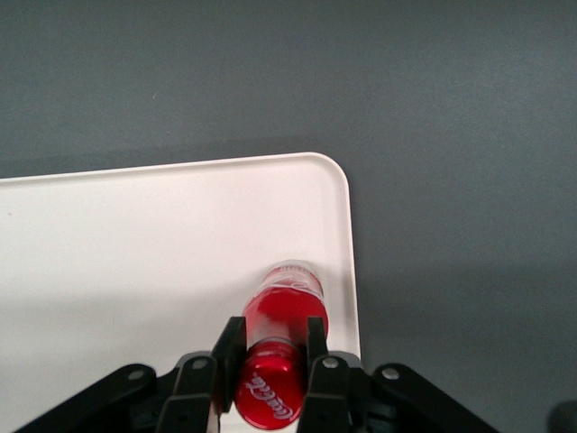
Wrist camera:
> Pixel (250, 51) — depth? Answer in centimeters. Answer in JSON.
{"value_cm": 31.8}
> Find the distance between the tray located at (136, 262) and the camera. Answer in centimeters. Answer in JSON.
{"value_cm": 32.8}
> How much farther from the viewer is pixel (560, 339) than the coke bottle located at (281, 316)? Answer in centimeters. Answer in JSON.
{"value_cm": 14.2}
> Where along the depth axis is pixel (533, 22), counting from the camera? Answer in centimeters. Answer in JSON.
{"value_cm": 31.0}
